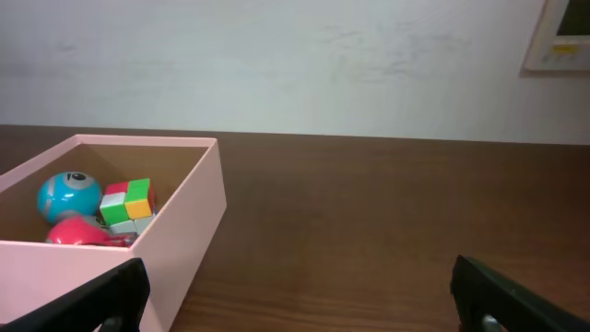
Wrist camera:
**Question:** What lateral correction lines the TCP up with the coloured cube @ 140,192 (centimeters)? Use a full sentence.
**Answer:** To be in line with the coloured cube @ 140,192, the fingertips should slide 18.4 cm left.

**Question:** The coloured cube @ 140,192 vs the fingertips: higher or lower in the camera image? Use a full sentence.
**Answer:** In the camera image, the coloured cube @ 140,192 appears higher than the fingertips.

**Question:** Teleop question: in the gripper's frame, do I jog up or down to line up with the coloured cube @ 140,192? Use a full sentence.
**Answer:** For pointing at the coloured cube @ 140,192, the required vertical shift in the end effector's frame is down.

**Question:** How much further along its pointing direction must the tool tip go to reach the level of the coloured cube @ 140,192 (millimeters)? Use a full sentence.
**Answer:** Along where the gripper points, the separation between its tips and the coloured cube @ 140,192 is 239 mm.

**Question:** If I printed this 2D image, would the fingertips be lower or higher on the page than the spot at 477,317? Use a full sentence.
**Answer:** In the 2D image, the fingertips appear higher than the spot at 477,317.

